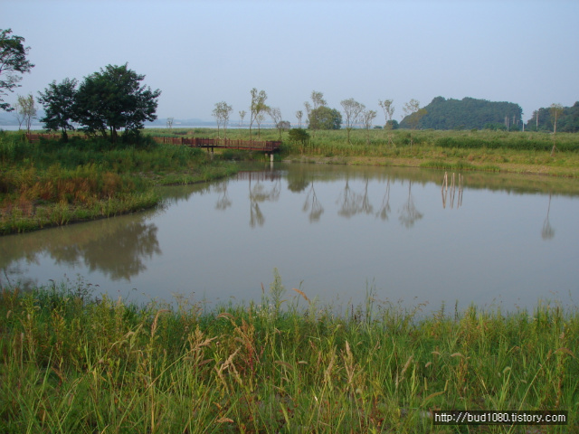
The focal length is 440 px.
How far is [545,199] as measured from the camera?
14.0 meters

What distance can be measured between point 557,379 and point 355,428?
128cm

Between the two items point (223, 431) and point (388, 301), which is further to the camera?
point (388, 301)

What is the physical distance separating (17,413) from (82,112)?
1882 cm

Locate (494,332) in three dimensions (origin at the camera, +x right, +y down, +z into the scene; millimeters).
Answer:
(1621, 912, 3516)

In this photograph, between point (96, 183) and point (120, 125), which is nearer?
point (96, 183)

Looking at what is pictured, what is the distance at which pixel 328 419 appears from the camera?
5.51 ft

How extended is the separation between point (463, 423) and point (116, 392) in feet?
5.18

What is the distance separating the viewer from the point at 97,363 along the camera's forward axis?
2.19 metres

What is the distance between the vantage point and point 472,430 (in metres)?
2.00

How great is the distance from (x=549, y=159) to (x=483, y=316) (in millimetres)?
22342

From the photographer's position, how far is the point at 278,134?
145ft

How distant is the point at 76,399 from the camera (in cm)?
192

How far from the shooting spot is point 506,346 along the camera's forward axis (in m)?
2.87

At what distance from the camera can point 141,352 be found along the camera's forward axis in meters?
2.02

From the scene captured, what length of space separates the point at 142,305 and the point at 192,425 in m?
3.02

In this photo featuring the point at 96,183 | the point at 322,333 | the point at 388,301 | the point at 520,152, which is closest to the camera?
the point at 322,333

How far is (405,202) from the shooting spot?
13.1 meters

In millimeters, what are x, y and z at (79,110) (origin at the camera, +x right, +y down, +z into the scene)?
(-8643, -4368, 18266)

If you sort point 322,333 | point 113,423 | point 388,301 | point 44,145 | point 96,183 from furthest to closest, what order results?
point 44,145, point 96,183, point 388,301, point 322,333, point 113,423

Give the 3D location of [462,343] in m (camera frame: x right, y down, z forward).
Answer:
(1.18, 0.86, 3.04)

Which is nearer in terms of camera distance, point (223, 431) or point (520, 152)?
point (223, 431)

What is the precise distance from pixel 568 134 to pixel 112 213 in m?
42.6
